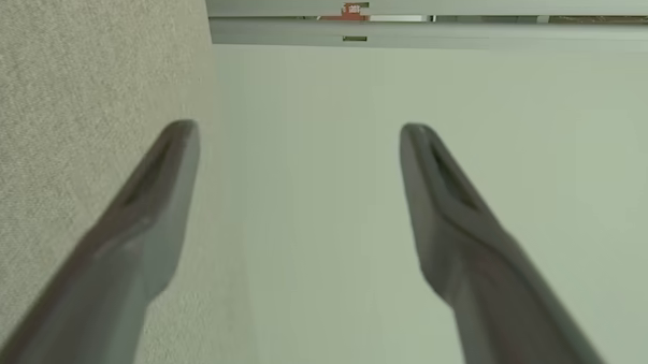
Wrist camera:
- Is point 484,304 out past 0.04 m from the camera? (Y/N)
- Y
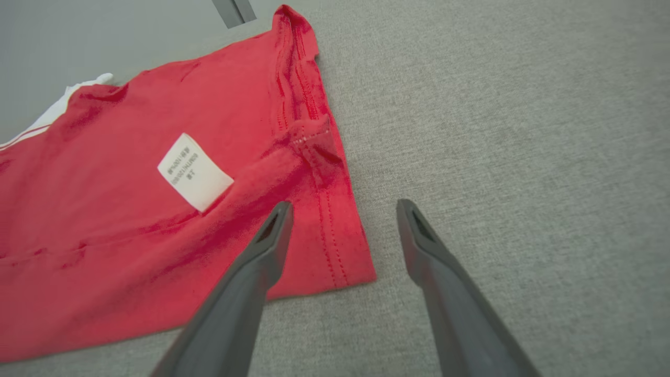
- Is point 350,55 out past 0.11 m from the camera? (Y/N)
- Y
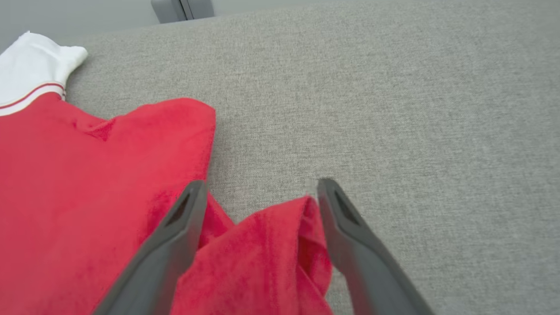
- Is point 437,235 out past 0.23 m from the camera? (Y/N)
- N
